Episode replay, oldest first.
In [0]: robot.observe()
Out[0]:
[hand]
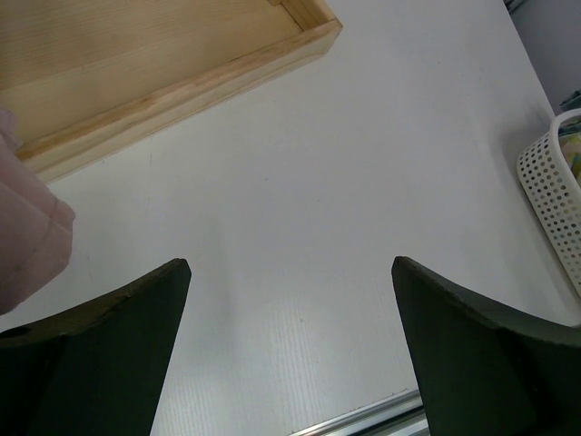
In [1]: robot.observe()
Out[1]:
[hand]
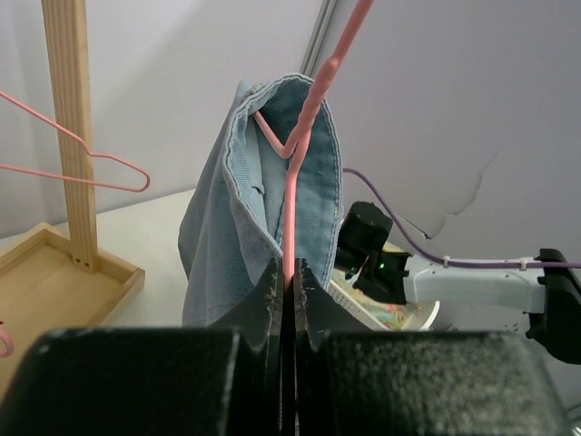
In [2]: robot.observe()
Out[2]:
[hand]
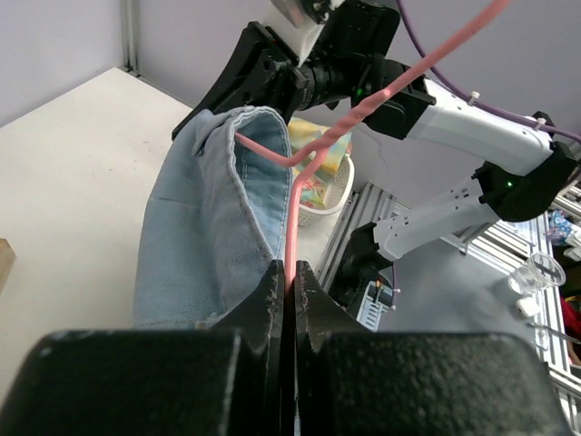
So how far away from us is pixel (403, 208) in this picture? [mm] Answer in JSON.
{"result_mm": 951}
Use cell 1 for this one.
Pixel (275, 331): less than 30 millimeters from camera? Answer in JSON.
{"result": false}
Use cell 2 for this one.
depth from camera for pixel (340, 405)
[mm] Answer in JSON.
{"result_mm": 31}
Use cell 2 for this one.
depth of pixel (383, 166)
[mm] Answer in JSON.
{"result_mm": 916}
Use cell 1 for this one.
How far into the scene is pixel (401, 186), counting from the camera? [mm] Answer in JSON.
{"result_mm": 944}
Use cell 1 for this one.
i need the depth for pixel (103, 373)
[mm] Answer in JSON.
{"result_mm": 32}
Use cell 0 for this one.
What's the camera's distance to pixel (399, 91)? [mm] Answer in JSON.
{"result_mm": 557}
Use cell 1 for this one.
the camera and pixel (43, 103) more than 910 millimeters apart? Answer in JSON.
{"result": false}
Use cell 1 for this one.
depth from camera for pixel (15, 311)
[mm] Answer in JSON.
{"result_mm": 608}
